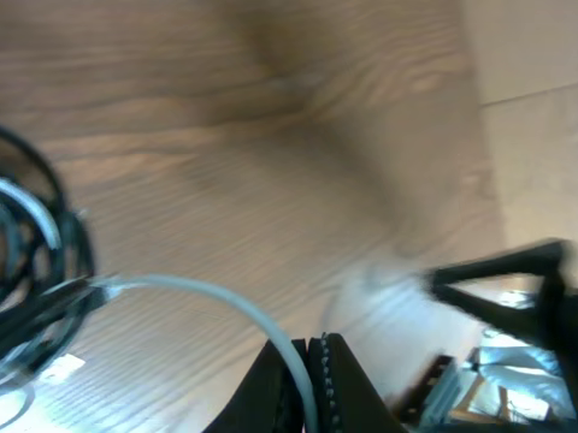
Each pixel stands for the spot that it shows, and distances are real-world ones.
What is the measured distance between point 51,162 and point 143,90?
0.273 feet

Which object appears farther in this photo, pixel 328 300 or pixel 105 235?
pixel 328 300

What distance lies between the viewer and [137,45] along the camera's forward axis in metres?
0.29

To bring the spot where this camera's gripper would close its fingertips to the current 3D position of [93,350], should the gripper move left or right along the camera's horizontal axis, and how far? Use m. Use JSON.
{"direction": "left", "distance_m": 0.131}

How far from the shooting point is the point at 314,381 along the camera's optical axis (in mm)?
77

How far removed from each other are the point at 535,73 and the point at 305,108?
0.52 m

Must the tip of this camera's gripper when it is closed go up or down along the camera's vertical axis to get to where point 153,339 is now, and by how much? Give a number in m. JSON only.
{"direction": "down", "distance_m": 0.056}

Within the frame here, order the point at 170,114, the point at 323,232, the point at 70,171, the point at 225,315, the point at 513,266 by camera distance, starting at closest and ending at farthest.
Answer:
the point at 513,266, the point at 70,171, the point at 170,114, the point at 225,315, the point at 323,232

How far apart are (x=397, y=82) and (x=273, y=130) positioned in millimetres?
253

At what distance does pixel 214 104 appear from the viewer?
0.33m

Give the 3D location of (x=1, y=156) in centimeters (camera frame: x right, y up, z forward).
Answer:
(-16.5, 3.4, 23.1)

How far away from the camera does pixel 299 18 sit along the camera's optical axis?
40.5 cm

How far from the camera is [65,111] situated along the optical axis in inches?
10.00

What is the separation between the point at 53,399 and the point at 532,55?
0.81 metres

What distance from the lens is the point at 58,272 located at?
0.736 ft

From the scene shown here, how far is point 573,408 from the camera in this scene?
0.578ft

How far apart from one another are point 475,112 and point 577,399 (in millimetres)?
657

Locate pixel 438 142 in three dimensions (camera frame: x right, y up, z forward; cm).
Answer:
(24.0, 11.8, 61.4)

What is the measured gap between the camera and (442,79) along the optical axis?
63.3cm

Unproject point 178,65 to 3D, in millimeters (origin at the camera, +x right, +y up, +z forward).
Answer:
(-86, 118, 310)

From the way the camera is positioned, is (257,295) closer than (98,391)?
No

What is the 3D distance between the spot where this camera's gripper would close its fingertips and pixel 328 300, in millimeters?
331

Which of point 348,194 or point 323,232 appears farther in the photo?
point 348,194

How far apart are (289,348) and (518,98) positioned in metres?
0.79

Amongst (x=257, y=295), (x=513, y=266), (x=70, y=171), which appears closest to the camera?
(x=513, y=266)

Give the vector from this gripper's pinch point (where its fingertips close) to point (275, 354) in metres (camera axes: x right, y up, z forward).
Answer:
(-0.006, 0.006, -0.015)

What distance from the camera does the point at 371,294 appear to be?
0.47 meters
